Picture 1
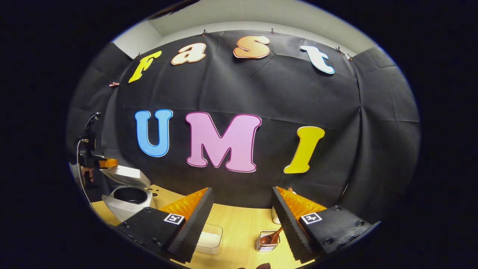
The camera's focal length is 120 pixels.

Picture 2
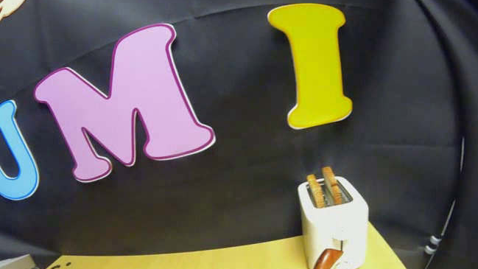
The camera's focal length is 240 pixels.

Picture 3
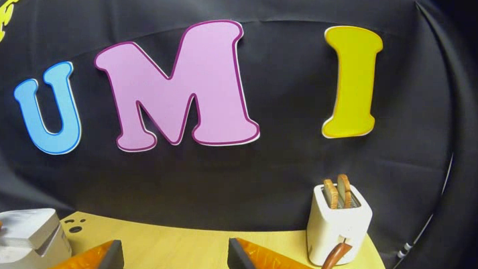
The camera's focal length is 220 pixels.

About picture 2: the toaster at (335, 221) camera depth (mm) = 370
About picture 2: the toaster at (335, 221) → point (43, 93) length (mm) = 673
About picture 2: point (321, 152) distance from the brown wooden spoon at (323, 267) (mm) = 314
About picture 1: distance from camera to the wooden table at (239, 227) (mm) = 448
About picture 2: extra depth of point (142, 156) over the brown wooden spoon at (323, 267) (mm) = 209
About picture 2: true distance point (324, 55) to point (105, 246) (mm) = 853
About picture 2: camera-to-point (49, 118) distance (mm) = 416
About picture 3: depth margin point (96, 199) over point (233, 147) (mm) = 89
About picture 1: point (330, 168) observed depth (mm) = 522
